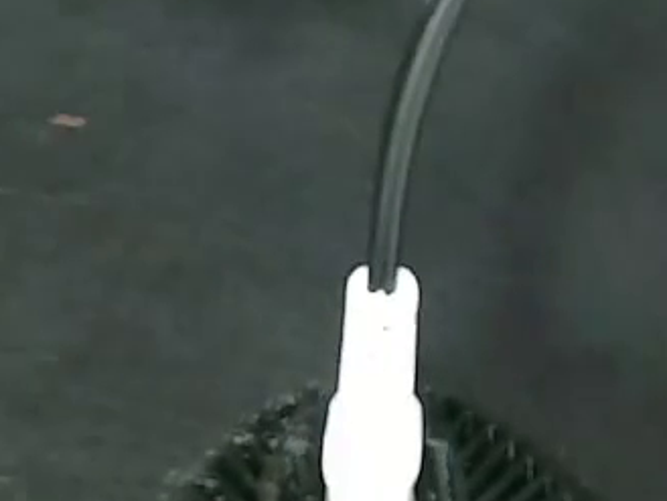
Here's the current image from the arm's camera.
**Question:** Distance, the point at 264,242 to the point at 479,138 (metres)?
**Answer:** ~0.035 meters

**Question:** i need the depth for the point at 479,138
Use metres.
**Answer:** ~0.134 meters

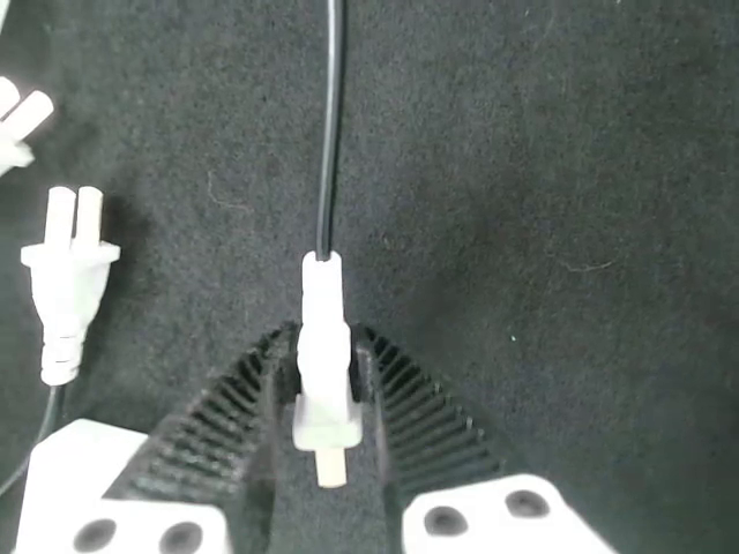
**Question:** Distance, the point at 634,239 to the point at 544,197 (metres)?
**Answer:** ~0.026 meters

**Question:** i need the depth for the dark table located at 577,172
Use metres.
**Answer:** ~0.138 meters

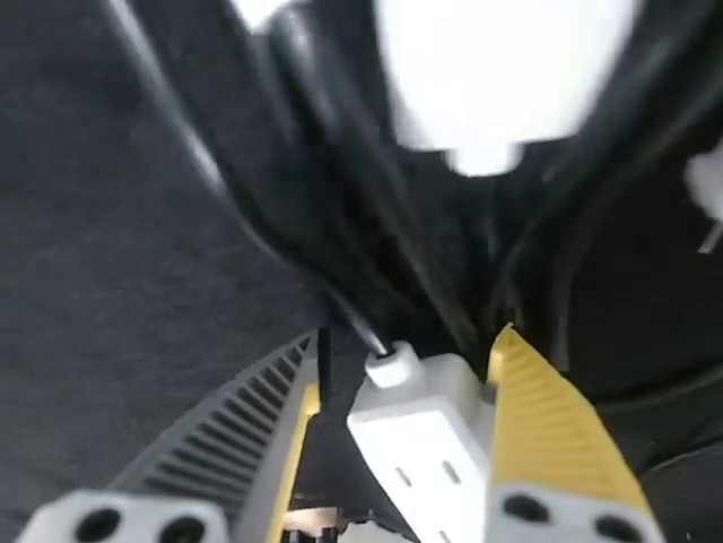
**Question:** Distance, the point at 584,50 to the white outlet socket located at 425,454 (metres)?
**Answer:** ~0.078 meters

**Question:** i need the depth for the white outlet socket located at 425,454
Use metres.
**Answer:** ~0.105 meters

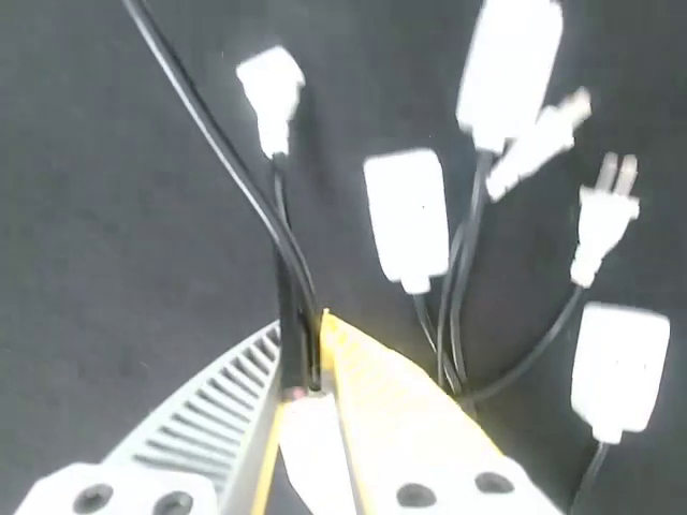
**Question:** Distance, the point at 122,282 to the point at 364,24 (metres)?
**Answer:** ~0.161 meters

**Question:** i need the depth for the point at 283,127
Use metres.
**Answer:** ~0.211 meters

